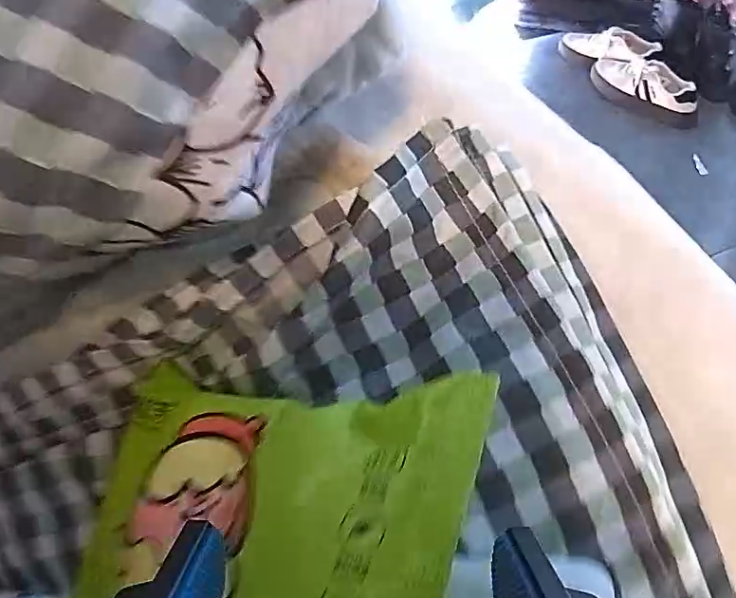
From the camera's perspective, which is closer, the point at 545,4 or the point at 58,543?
the point at 58,543

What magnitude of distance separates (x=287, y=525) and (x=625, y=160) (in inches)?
43.76

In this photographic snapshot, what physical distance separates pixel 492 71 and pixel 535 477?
0.212 m

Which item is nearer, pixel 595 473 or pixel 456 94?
pixel 595 473

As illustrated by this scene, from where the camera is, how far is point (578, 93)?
119.2 cm

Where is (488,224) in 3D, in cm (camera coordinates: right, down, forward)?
(4.2, -2.7, 20.1)

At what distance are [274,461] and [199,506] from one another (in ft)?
0.098

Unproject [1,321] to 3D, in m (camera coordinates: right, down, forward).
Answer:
(-0.155, 0.004, 0.214)

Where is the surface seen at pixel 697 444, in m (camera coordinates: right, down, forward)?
(0.103, 0.042, 0.157)

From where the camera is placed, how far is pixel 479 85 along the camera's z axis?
0.894ft

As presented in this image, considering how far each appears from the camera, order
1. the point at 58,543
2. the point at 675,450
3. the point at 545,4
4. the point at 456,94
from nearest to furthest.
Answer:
the point at 675,450 < the point at 58,543 < the point at 456,94 < the point at 545,4

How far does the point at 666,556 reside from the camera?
142 millimetres

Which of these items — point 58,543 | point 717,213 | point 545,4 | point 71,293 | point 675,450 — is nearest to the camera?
point 675,450

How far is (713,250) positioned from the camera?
0.914 meters

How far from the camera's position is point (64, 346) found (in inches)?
8.64

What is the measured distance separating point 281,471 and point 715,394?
140 millimetres

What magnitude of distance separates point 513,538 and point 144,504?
0.434ft

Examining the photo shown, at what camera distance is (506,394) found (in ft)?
0.585

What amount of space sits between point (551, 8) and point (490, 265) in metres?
1.384

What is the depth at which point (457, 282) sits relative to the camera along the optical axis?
0.198 m

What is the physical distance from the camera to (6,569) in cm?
18.9

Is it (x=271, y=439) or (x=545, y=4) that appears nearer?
(x=271, y=439)

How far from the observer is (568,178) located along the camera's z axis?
22.1 cm
